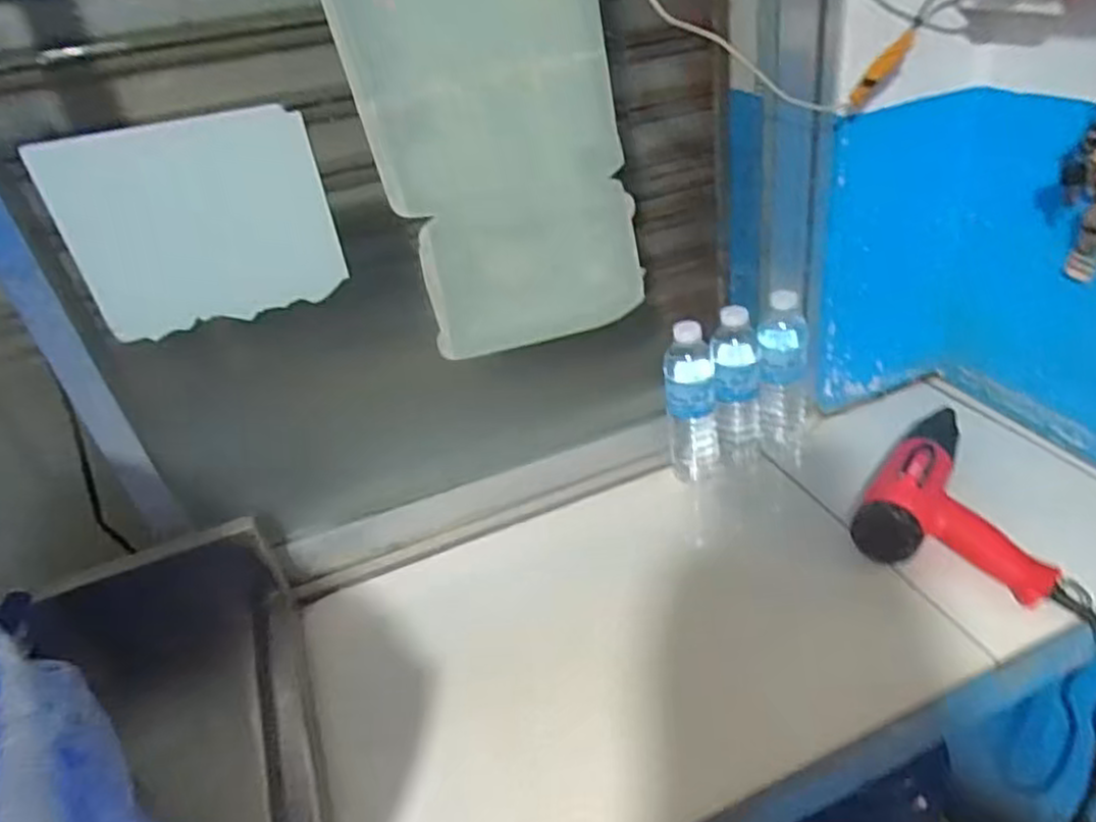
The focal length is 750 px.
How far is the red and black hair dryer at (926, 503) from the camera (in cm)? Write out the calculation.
Edges: (911, 427), (1031, 607)
Actual size ≈ 23.4 cm
Size in the image = sqrt((1031 - 911)^2 + (607 - 427)^2) = 216 px
Distance from the camera = focal length * actual size / size in the image = 750 * 23.4 / 216 = 81.2 cm
